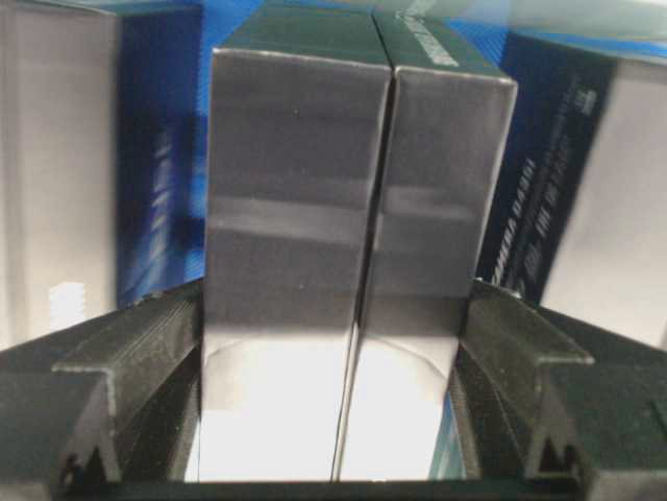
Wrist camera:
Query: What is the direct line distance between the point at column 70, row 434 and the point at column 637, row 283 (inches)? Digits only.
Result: 5
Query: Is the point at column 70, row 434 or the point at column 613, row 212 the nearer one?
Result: point at column 70, row 434
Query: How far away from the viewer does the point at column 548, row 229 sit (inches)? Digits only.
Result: 6
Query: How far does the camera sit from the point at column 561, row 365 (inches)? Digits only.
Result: 4
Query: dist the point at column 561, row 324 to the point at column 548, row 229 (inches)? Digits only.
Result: 2
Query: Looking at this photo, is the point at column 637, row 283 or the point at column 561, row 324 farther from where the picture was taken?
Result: point at column 637, row 283
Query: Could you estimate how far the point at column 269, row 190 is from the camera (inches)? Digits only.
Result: 4
